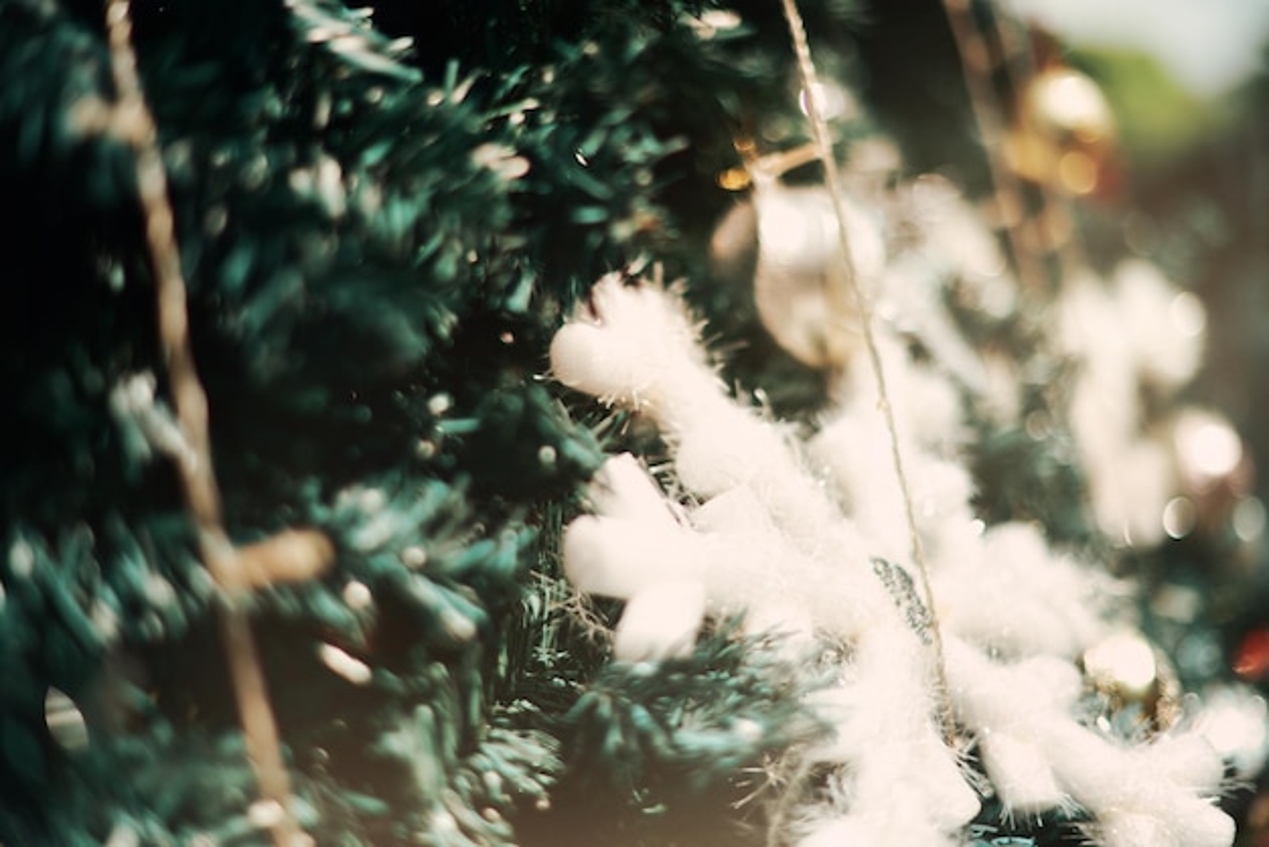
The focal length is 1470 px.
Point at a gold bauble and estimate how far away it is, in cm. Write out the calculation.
Position in the image: (811, 272)
Edge pixels: (799, 189), (826, 365)
Apparent span = √((826 − 799)² + (365 − 189)²) = 178 px
Actual span ≈ 6.5 cm
Distance = focal length × actual span / apparent span = 1470 × 6.5 / 178 = 53.7 cm
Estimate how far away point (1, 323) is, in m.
0.38
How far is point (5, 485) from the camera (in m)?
0.38
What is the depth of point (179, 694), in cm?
39.7
